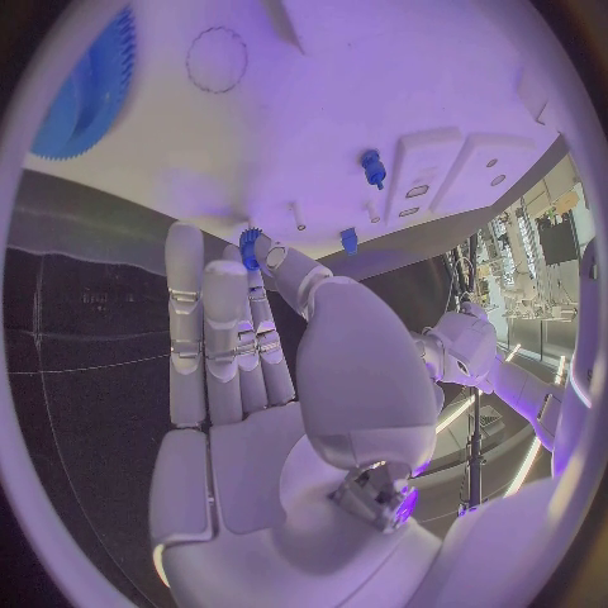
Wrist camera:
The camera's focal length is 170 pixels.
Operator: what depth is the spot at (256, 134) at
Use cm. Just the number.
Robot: 7.0
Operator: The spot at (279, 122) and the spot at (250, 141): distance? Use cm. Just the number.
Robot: 1.7
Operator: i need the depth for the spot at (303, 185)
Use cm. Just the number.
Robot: 11.5
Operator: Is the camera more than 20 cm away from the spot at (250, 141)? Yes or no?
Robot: No
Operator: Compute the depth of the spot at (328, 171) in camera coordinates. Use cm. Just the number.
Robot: 10.6
